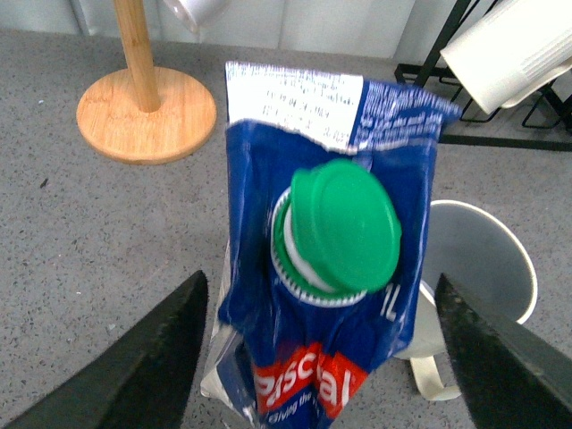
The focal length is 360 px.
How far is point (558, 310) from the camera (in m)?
0.308
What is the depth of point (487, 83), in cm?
32.2
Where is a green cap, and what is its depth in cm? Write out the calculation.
Pixel: (346, 228)
Endpoints: (343, 159), (348, 292)
Size in pixels = √((348 − 343)² + (292 − 159)²) = 133 px
Physical size ≈ 2.9 cm
Distance = focal length × physical size / size in pixels = 360 × 2.9 / 133 = 7.8 cm
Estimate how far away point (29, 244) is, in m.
0.263
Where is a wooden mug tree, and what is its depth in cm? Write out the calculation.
Pixel: (146, 113)
Endpoints: (110, 73), (215, 109)
Size in pixels = √((215 − 110)² + (109 − 73)²) = 111 px
Physical size ≈ 11.5 cm
Distance = focal length × physical size / size in pixels = 360 × 11.5 / 111 = 37.3 cm
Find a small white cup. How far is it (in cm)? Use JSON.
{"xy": [517, 48], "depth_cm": 30.8}
